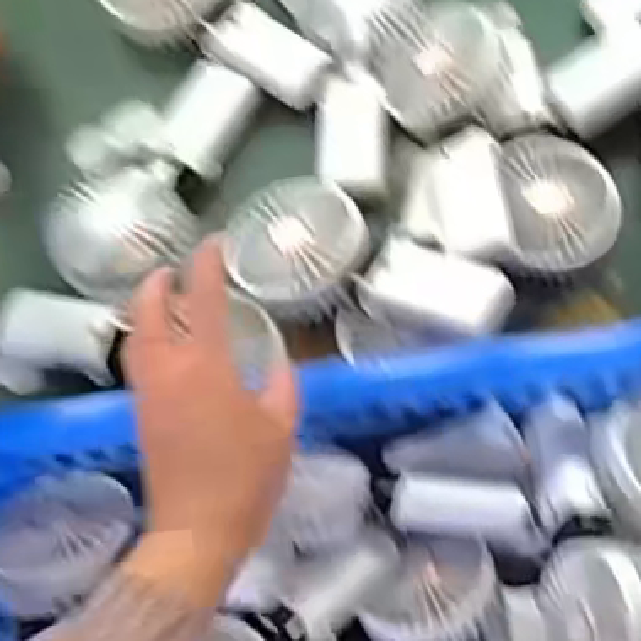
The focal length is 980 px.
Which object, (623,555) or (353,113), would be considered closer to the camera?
(623,555)

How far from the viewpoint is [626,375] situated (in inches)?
22.90

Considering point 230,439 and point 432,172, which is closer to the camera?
point 230,439

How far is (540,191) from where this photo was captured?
0.612 meters

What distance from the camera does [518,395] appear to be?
60.2cm

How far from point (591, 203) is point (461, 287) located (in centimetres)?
11.7

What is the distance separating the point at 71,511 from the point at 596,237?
365mm

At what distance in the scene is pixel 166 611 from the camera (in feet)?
1.341

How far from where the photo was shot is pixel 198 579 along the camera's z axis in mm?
415

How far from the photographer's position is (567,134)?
0.641 meters

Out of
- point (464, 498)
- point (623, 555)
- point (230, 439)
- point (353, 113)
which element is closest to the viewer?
point (230, 439)

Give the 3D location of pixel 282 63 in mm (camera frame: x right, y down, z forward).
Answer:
(-25, -178, 677)

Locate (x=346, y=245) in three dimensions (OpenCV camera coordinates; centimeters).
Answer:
(1.7, -4.6, 59.8)

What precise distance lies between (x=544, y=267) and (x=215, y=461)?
0.878ft

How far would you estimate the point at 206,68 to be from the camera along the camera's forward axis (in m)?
0.691

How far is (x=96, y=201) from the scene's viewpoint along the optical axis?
64.6 centimetres

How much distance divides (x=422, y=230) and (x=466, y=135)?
67 mm

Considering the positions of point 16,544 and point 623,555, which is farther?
point 16,544

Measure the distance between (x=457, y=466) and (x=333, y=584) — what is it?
10.5cm

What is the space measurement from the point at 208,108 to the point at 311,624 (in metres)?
0.347

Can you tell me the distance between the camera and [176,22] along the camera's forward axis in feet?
2.328

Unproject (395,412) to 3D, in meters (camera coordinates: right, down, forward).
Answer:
(0.046, 0.056, 0.596)

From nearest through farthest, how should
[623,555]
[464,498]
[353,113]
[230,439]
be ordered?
[230,439] → [623,555] → [464,498] → [353,113]
